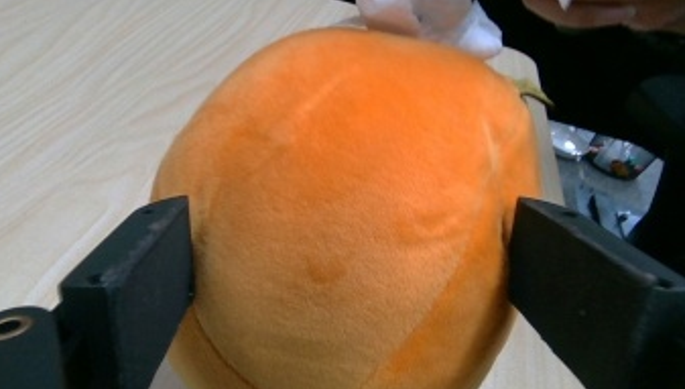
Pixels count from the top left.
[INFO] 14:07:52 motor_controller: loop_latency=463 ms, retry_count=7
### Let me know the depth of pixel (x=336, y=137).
88 mm.

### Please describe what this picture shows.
The picture shows a rounded orange plush object between two black gripper jaws, above a light wood-grain surface, with part of a person's hand near the top edge.

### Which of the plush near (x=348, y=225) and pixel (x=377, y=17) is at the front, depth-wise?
The plush near (x=348, y=225).

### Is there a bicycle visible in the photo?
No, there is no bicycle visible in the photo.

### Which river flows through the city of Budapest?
The Danube

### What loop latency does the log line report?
463 ms

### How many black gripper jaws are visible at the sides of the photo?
Two black gripper jaws are visible.

